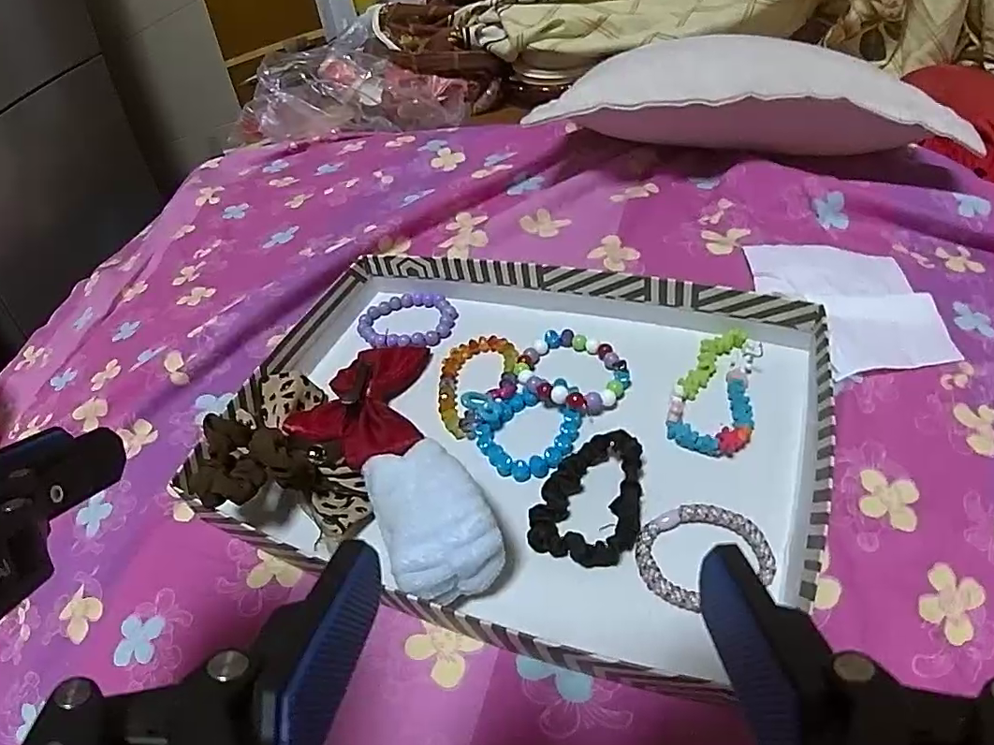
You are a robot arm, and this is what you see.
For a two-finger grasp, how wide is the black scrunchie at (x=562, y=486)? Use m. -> about 0.048 m
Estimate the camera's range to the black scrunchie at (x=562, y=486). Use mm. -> about 277 mm
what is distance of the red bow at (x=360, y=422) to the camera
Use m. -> about 0.307 m
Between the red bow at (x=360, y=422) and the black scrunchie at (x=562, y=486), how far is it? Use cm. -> about 11.8 cm
